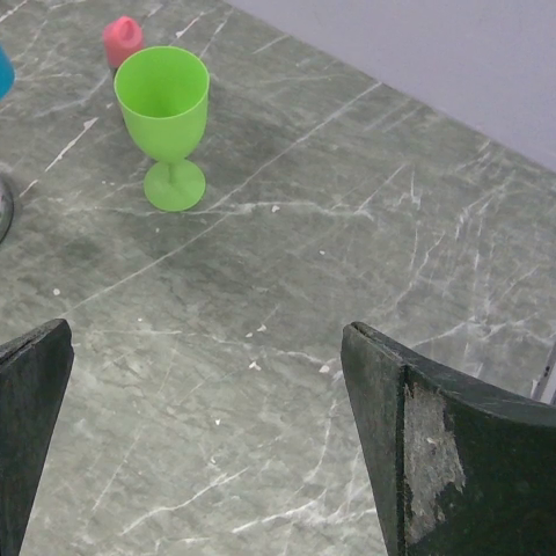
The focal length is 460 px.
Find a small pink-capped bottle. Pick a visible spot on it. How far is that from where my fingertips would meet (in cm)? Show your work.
Where the fingertips would meet: pixel (214, 326), depth ≈ 14.9 cm
Small pink-capped bottle: pixel (124, 34), depth ≈ 46.8 cm
Ahead = object depth − fingertip depth = 46.8 − 14.9 = 31.9 cm
Right of the fingertips ≈ -10.0 cm
Down from the fingertips ≈ -26.6 cm
Straight-line distance = √(ahead² + right² + down²) = √(31.9² + (-10.0)² + (-26.6)²) = 42.7 cm
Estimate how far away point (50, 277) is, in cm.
50.4
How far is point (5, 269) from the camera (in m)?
0.506
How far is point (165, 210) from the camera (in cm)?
53.8
